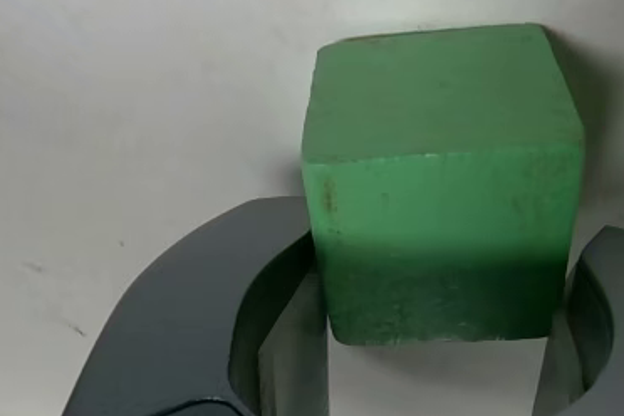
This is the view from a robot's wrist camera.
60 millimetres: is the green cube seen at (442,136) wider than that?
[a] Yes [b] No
[b] No
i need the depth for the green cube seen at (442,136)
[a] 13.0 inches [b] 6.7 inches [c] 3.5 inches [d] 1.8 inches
[c] 3.5 inches
